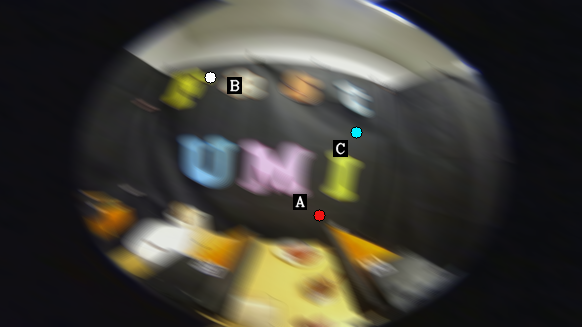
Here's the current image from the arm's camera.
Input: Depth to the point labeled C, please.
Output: approx. 0.879 meters
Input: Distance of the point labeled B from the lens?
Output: approx. 0.741 meters
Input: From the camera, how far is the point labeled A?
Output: approx. 0.861 meters
